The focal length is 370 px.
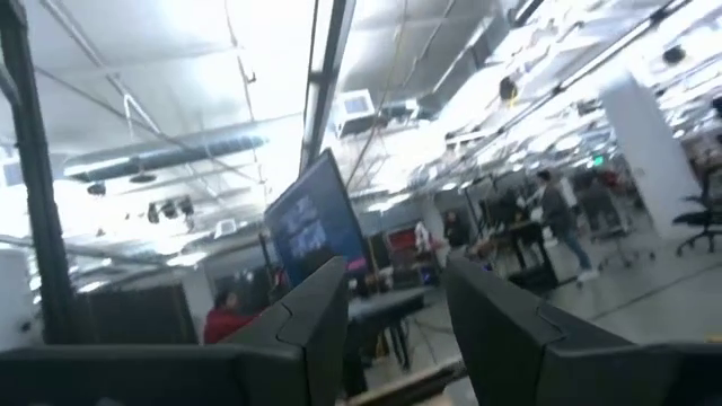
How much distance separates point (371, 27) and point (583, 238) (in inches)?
164.09

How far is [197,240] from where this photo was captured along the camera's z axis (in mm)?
5008

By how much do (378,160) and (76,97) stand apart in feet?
11.590

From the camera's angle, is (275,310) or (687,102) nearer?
(275,310)

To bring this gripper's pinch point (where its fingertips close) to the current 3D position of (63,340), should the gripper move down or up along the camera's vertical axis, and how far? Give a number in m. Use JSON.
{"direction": "down", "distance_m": 0.226}

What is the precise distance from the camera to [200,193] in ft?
16.802

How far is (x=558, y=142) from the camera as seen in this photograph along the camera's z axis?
17.382ft

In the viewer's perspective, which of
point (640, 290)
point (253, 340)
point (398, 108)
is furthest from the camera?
point (398, 108)

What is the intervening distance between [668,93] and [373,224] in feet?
14.102

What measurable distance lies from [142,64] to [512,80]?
171.45 inches

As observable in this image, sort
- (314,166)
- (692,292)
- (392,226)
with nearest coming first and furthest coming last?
(314,166) → (692,292) → (392,226)

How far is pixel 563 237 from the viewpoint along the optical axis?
15.629 feet

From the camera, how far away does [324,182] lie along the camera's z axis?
4.049ft

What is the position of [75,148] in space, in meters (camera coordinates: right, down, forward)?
(-2.847, -0.559, 3.597)

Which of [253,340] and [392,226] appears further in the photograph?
[392,226]

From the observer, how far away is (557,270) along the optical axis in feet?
15.485

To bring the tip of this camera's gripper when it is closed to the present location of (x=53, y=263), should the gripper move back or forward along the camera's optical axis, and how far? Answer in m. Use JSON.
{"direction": "forward", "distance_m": 0.573}

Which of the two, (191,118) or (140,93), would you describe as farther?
(191,118)

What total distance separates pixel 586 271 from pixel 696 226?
153.2 cm

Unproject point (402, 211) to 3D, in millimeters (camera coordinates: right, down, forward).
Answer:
(599, 102, 5395)

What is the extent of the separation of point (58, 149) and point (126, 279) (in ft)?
6.363

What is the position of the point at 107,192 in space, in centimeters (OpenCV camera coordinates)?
(-304.4, -14.7, 434.9)

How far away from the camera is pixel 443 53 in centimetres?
401.4

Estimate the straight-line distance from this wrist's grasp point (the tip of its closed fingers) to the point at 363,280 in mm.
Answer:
1091

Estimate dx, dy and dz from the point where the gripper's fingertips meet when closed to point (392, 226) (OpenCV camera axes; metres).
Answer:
(0.437, 0.298, 5.265)

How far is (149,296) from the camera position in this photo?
4.360 meters

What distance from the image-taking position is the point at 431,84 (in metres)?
4.571
